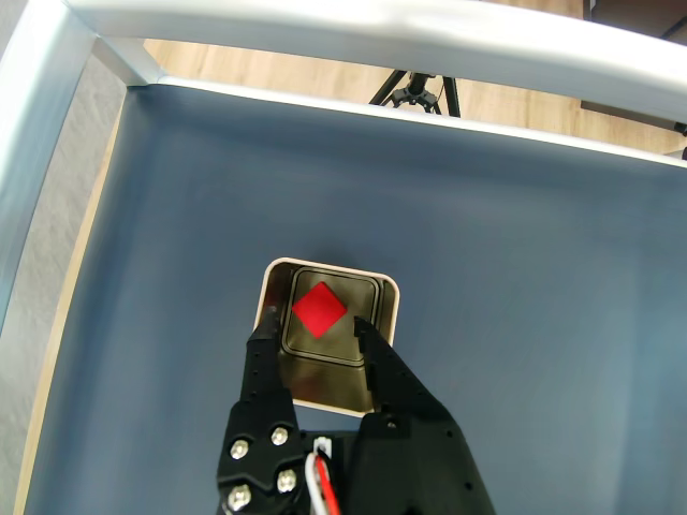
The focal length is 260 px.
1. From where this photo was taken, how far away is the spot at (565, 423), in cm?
20.2
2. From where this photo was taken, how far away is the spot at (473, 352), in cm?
20.7
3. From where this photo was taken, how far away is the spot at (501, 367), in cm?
20.6
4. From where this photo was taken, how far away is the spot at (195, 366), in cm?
20.9
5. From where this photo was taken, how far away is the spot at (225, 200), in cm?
21.5
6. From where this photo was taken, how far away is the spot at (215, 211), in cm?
21.5
